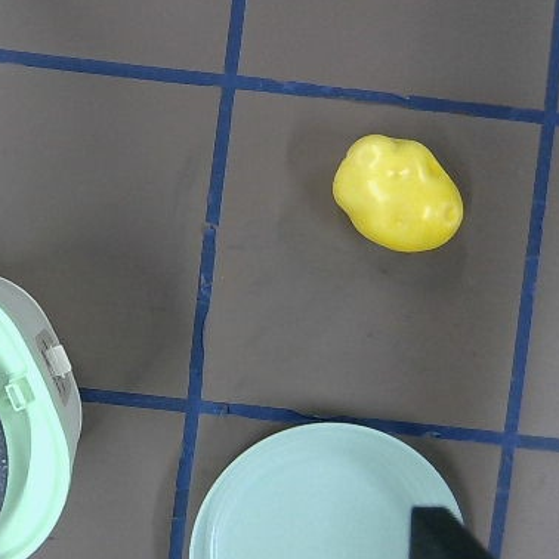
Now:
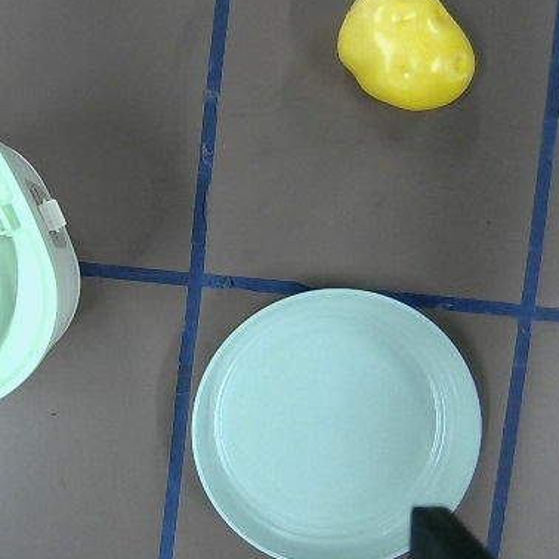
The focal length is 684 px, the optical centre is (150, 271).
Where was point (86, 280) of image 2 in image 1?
[86, 406]
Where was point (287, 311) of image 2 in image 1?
[283, 442]
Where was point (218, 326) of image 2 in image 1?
[215, 453]
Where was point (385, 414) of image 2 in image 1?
[375, 539]
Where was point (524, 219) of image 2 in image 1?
[507, 351]
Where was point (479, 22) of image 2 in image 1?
[466, 165]
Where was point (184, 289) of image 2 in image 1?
[181, 415]
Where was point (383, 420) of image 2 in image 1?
[374, 545]
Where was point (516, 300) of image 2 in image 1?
[500, 429]
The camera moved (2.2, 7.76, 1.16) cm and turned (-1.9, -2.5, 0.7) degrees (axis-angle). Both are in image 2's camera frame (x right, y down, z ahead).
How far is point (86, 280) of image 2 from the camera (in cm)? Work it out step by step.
Same point in image 1: (86, 406)
Lens distortion: small
Corrected for the turn = (86, 406) rotated by (1.9, 2.5, -0.7) degrees = (118, 383)
Shift in y = 383 - 280 = 103 px
Pixels from centre = 383 - 271 = 112 px
Depth = (focal length * move down - pixels from centre * move ahead) / shift = (684 * 7.76 - 112 * 1.16) / 103 = (5307.84 - 129.92) / 103 = 5177.92 / 103 = 50.3 cm
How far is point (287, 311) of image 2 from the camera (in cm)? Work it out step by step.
Same point in image 1: (283, 442)
Lens distortion: small
Corrected for the turn = (283, 442) rotated by (1.9, 2.5, -0.7) degrees = (315, 418)
Shift in y = 418 - 311 = 107 px
Pixels from centre = 418 - 271 = 147 px
Depth = (focal length * move down - pixels from centre * move ahead) / shift = (684 * 7.76 - 147 * 1.16) / 107 = (5307.84 - 170.52) / 107 = 5137.32 / 107 = 48.0 cm
